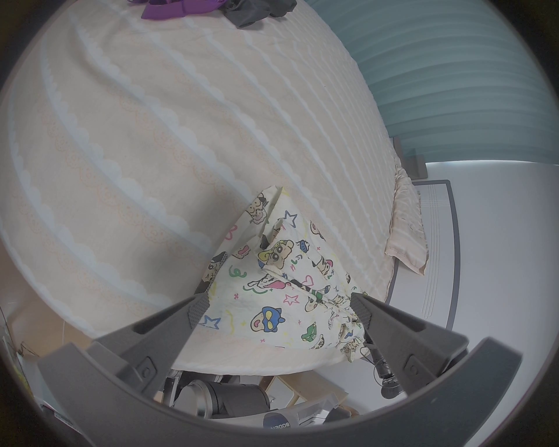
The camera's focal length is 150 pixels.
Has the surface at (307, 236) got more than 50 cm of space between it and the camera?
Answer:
No.
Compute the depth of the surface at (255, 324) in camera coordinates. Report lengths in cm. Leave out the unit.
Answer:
17.6
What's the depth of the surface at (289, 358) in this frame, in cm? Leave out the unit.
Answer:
23.7
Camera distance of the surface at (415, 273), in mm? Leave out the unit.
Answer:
747
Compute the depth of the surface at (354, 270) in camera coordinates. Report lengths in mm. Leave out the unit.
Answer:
384
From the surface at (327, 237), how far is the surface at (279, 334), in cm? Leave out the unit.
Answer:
19.7
